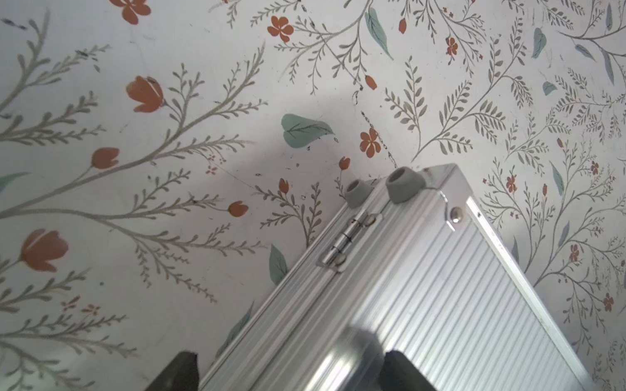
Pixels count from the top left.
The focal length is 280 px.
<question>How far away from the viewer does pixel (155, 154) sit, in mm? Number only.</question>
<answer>127</answer>
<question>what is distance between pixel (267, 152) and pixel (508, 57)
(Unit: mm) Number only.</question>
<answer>237</answer>
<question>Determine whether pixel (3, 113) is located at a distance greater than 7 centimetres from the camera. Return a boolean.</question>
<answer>true</answer>
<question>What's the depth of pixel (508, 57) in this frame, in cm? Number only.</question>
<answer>25.6</answer>
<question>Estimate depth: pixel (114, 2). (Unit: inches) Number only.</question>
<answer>4.9</answer>
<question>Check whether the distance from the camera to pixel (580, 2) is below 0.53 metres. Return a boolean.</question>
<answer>true</answer>
